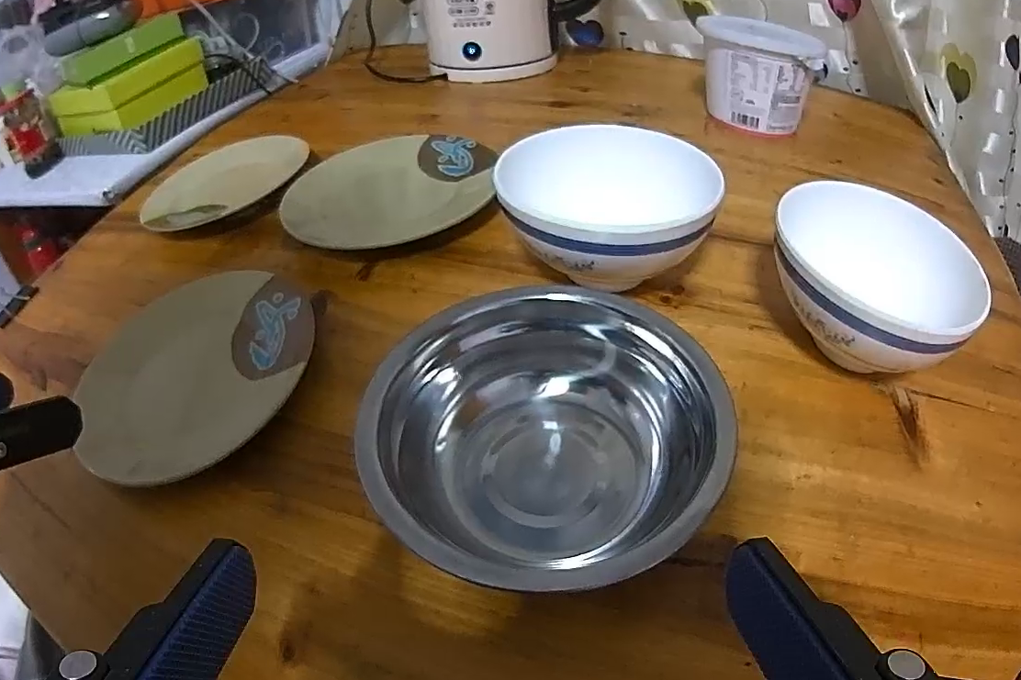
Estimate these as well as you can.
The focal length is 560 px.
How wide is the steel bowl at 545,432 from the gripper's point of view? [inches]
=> 5.0 in.
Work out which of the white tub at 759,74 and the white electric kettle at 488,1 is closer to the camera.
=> The white tub.
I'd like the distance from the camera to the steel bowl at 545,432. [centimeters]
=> 22.2 cm.
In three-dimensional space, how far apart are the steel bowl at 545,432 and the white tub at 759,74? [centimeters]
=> 36.2 cm.
